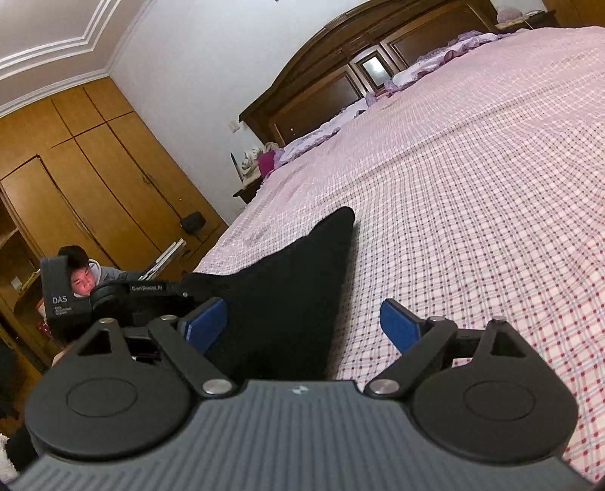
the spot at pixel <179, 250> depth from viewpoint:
110.0 centimetres
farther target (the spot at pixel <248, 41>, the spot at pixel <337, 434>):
the spot at pixel <248, 41>
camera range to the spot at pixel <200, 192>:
279.4 centimetres
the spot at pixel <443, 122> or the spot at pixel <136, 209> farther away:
the spot at pixel <136, 209>
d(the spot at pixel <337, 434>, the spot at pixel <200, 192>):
298.9 centimetres
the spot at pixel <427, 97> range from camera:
70.3 centimetres
